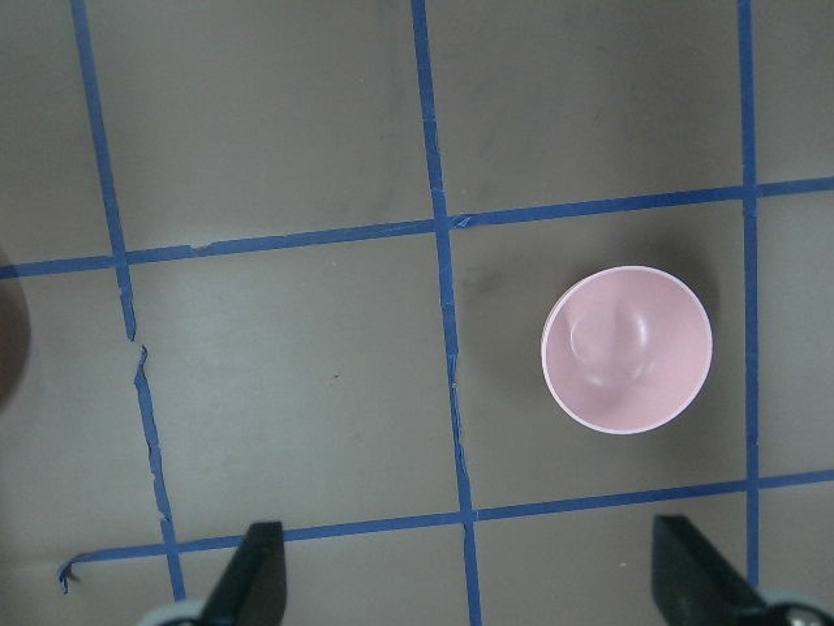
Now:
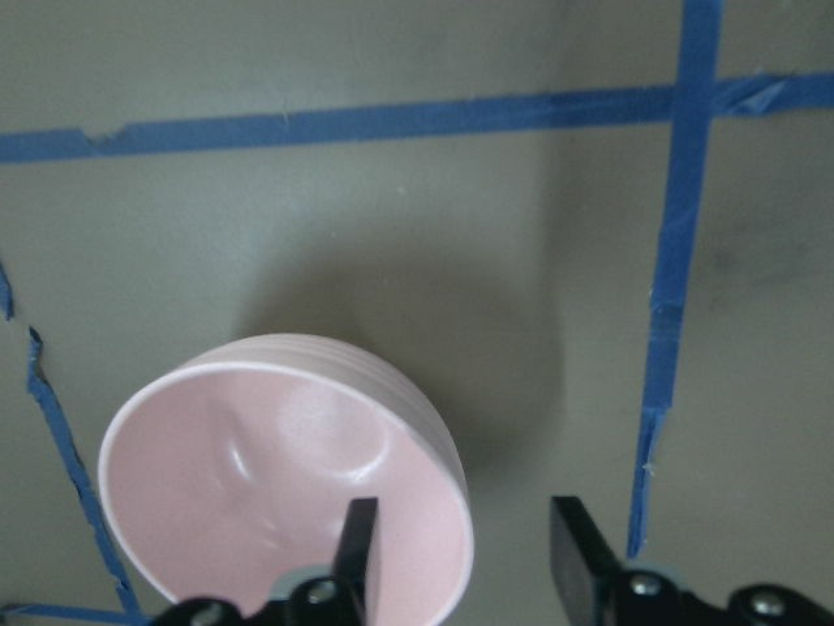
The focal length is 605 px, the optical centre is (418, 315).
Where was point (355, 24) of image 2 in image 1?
[313, 200]
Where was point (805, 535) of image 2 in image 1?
[531, 416]
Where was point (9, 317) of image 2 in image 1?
[132, 340]
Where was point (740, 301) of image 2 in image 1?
[475, 301]
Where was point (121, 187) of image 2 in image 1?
[206, 269]
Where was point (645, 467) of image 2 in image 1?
[452, 387]
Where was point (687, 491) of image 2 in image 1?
[473, 398]
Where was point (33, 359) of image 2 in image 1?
[140, 363]
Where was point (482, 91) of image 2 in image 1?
[363, 223]
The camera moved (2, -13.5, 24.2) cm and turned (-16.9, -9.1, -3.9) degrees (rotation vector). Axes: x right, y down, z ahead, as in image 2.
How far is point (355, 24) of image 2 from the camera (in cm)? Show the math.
In image 1: (313, 200)
Lens distortion: small
Corrected for the turn = (313, 200) rotated by (16.9, 9.1, 3.9) degrees = (420, -3)
Disparity in x = 420 - 355 = 65 px
Pixels from centre = 420 - 418 = 2 px
Depth = (focal length * move right - pixels from centre * move ahead) / disparity = (605 * 2 - 2 * 24.2) / 65 = (1210 - 48.4) / 65 = 1161.6 / 65 = 17.9 cm
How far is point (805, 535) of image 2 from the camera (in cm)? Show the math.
In image 1: (531, 416)
Lens distortion: small
Corrected for the turn = (531, 416) rotated by (16.9, 9.1, 3.9) degrees = (632, 248)
Disparity in y = 248 - 535 = -287 px
Pixels from centre = 248 - 315 = -67 px
Depth = (focal length * move down - pixels from centre * move ahead) / disparity = (605 * (-13.5) - (-67) * 24.2) / (-287) = (-8167.5 - (-1621.4)) / (-287) = -6546.1 / (-287) = 22.8 cm
